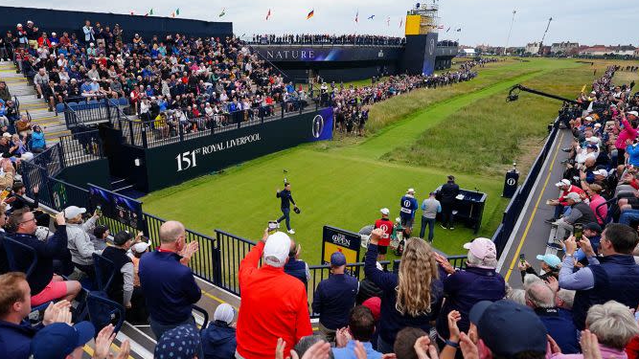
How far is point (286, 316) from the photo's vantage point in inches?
134

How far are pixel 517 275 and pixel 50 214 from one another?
1113cm

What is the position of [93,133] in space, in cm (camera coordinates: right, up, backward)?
(-840, 171, -1360)

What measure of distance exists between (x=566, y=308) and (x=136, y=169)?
14.2 metres

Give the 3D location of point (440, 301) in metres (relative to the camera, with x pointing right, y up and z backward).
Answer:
(1.20, -1.25, -4.20)

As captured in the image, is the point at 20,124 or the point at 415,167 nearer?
the point at 20,124

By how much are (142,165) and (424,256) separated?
44.1ft

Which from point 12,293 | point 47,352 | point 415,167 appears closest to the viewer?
point 47,352

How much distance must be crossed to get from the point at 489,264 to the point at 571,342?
974mm

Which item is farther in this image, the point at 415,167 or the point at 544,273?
the point at 415,167

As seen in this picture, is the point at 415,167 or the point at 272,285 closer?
the point at 272,285

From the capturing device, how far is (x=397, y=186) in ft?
55.3

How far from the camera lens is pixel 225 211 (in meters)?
13.6

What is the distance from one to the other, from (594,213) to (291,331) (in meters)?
9.40

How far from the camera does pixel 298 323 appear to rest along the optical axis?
3474 mm

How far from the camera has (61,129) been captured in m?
14.9

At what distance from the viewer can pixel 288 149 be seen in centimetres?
2278

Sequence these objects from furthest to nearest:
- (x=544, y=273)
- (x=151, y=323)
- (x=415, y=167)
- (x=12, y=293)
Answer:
(x=415, y=167), (x=544, y=273), (x=151, y=323), (x=12, y=293)

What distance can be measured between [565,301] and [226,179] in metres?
13.7

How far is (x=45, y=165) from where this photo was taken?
11.0m

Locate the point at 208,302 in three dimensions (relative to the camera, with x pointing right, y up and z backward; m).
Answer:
(-2.17, -2.39, -7.32)

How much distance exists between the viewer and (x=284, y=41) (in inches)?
1770

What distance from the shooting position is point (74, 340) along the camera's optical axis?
7.22 feet
